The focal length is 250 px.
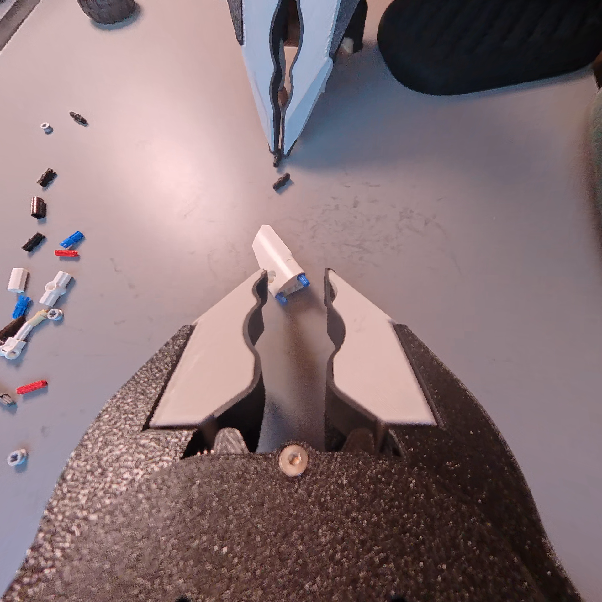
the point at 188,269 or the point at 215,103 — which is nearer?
the point at 188,269

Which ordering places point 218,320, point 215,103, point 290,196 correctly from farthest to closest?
point 215,103, point 290,196, point 218,320

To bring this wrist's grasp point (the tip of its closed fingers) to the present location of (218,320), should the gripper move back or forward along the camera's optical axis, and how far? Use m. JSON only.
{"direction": "back", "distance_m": 0.055}

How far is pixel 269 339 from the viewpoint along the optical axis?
0.526ft

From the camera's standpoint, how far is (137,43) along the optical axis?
26.5 centimetres

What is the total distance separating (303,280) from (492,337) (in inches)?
4.69

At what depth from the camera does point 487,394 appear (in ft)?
0.47

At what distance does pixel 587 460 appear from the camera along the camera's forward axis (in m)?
0.13

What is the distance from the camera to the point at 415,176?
0.19 meters

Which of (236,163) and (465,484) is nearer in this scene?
(465,484)

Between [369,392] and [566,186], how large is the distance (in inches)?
9.22

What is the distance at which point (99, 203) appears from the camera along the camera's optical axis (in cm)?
20.1

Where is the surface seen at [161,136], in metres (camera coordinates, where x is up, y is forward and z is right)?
(0.144, 0.221, -0.122)

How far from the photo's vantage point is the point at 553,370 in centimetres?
14.5

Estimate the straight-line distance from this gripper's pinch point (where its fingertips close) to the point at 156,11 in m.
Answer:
0.37

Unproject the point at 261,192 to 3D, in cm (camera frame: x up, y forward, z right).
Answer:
(8.4, 19.7, -3.1)

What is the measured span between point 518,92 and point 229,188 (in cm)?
25.9

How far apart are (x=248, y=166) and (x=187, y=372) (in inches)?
7.29

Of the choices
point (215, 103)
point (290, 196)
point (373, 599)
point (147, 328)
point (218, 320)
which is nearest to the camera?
point (373, 599)

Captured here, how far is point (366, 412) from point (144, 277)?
0.18 metres

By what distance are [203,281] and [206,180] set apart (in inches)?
3.48

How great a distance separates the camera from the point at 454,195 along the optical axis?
0.19 m

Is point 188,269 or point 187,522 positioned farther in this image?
point 188,269

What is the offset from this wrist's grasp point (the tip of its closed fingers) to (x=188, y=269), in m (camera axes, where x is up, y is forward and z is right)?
(0.008, 0.026, -0.079)

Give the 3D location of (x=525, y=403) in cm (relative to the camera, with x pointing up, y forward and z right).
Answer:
(-5.7, 14.0, 12.5)

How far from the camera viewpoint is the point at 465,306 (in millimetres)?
160

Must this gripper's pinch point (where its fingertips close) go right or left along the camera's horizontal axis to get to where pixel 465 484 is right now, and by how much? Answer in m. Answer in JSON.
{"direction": "right", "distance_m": 0.034}
